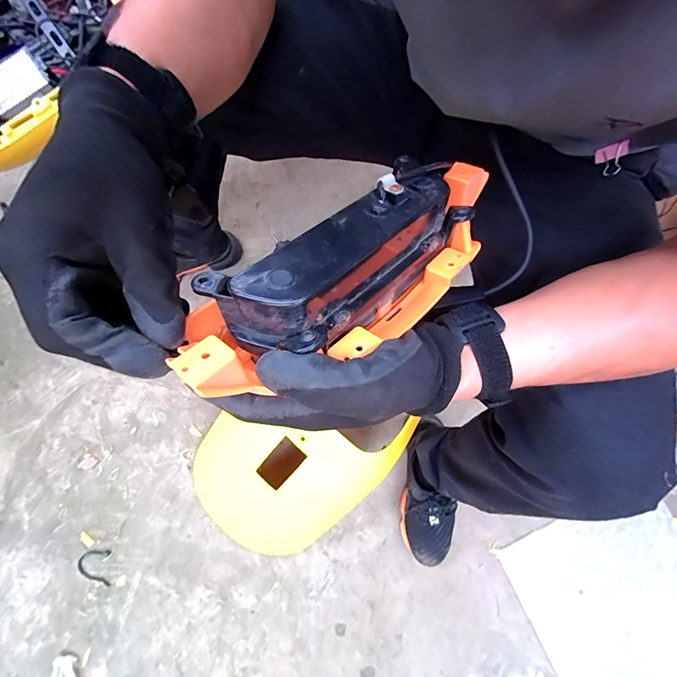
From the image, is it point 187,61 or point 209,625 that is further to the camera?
point 209,625

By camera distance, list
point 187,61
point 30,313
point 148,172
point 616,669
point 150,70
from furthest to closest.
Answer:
point 616,669 → point 187,61 → point 150,70 → point 148,172 → point 30,313

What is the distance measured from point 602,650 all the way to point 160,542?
2.882 ft

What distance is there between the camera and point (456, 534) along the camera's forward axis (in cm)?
68.3

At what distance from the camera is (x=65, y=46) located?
0.599 metres

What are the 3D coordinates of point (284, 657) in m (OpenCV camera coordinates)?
(-0.102, 0.604, 0.643)

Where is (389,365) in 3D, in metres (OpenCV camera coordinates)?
(0.026, 0.014, 0.177)

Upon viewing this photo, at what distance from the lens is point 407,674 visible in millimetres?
644

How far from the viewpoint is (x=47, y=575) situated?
0.655 metres

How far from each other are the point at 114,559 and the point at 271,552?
0.308 metres

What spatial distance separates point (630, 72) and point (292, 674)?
3.058 feet

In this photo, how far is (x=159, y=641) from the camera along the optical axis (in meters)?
0.642

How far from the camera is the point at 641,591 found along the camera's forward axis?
0.666 m

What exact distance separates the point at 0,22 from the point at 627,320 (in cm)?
101.5

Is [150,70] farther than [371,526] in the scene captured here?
No

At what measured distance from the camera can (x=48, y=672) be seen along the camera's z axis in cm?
62.4

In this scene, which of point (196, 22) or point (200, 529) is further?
point (200, 529)

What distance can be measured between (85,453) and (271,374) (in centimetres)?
75.6

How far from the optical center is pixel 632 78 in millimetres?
184

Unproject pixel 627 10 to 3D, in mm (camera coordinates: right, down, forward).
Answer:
(141, -161, 166)

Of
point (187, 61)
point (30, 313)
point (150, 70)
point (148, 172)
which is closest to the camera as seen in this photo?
point (30, 313)

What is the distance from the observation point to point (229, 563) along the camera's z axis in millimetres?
670

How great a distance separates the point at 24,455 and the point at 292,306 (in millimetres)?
847
